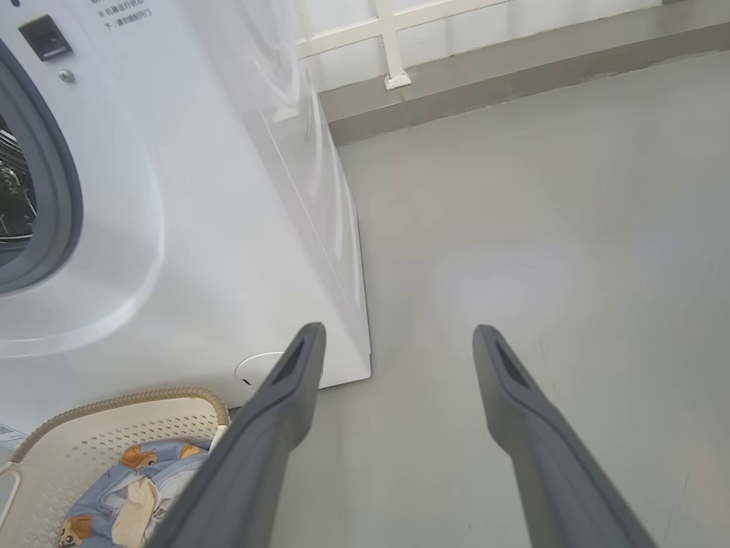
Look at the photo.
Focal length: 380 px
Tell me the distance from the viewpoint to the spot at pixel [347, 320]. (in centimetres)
about 42.4 cm
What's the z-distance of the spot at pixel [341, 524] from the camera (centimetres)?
about 41.2 cm
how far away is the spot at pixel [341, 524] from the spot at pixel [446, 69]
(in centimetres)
about 110.4 cm
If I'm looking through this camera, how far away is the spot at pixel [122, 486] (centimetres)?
about 47.3 cm
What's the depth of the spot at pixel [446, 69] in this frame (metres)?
about 1.055 m
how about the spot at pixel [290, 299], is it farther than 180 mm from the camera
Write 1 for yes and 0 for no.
1
